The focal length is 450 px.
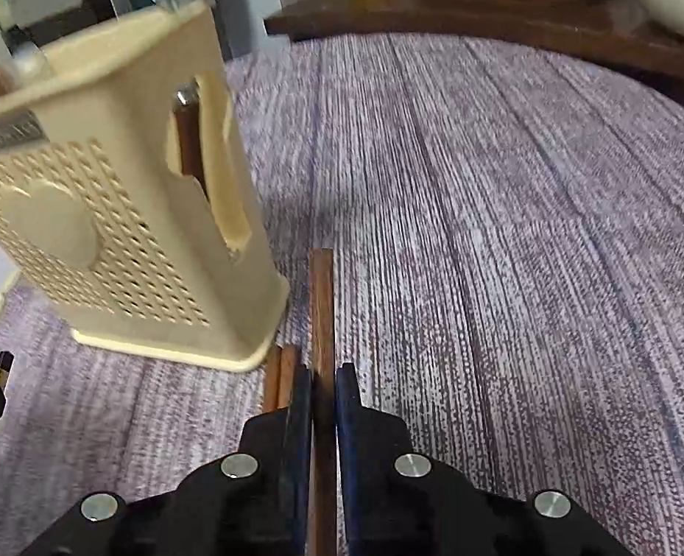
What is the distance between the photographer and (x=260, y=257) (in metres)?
0.21

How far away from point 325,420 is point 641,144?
0.32 metres

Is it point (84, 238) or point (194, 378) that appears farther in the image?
point (194, 378)

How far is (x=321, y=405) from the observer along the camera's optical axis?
0.12 metres

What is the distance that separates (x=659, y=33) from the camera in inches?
17.34

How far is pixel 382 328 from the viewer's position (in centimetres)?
21.6

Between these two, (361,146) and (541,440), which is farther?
(361,146)

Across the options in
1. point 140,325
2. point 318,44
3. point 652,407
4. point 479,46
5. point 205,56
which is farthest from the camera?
point 318,44

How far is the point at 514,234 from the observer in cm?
24.2

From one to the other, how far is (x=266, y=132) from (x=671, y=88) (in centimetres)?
54.0

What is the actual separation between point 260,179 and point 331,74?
7.15 inches

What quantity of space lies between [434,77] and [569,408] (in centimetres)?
33.2

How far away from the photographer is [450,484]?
7.0cm

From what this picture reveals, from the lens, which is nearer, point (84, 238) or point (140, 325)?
point (84, 238)

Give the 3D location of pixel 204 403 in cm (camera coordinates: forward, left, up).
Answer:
(20.2, 6.5, -6.0)

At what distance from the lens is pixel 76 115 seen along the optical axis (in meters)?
0.11

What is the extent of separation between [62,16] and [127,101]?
766 millimetres

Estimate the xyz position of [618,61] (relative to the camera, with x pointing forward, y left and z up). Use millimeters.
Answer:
(457, -363, 275)

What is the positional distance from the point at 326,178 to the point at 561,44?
419 millimetres

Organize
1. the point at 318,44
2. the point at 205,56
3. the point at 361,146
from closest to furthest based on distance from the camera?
the point at 205,56 < the point at 361,146 < the point at 318,44

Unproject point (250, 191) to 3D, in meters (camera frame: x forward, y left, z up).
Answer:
(0.194, 0.040, 0.038)

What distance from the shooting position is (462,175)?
28.6 centimetres

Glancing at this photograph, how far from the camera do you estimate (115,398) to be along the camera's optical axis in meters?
0.21
